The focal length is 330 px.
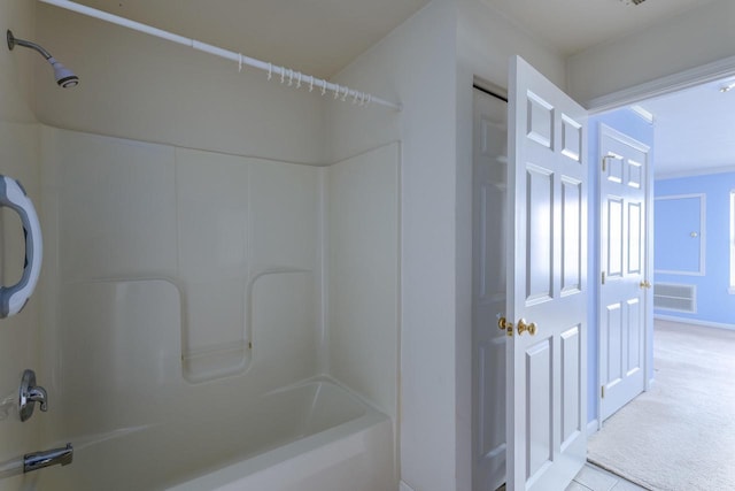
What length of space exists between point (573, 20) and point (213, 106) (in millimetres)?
2041

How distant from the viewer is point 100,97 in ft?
5.38

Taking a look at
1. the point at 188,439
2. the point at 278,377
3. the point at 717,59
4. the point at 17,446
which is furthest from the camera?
the point at 278,377

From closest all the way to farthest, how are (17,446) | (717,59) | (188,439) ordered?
1. (17,446)
2. (717,59)
3. (188,439)

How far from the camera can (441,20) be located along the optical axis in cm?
149

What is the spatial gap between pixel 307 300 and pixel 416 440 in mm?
1123

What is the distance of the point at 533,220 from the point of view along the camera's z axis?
1424 mm

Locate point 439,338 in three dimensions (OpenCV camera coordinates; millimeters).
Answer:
(337, 437, 1527)

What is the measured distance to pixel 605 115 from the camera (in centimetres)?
240

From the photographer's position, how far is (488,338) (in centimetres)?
169

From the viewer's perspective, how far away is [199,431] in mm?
1841

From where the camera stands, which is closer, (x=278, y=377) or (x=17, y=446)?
(x=17, y=446)

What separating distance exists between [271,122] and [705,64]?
90.6 inches

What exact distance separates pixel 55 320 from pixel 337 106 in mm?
1959

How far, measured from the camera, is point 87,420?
1579mm

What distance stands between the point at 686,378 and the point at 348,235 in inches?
141

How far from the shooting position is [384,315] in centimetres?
184

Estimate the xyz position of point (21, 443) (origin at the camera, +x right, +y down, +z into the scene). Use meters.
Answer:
(-1.19, 0.68, 1.12)

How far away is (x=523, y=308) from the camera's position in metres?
1.36

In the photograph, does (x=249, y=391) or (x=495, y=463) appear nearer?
(x=495, y=463)

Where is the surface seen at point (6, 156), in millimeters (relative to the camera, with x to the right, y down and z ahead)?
(-1085, -266, 978)

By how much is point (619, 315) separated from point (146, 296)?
3.24 meters
